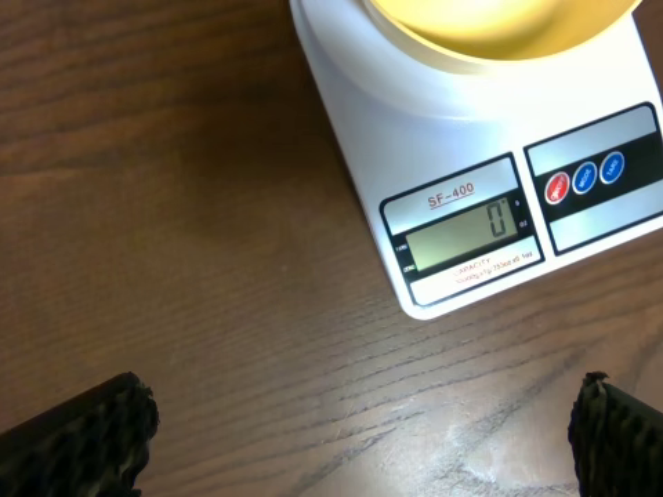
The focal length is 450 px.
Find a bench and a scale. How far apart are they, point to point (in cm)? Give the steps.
Bench: at (130, 207), depth ≈ 22.1 cm
Scale: at (365, 124), depth ≈ 20.3 cm
Difference in the image plane ≈ 12.2 cm
Depth difference = 22.1 − 20.3 = 1.8 cm
Straight-line distance = √(difference in the image plane² + depth difference²) = √(12.2² + 1.8²) = 12.3 cm
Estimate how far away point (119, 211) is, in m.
0.221
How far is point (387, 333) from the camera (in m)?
0.230
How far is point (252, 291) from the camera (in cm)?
22.6
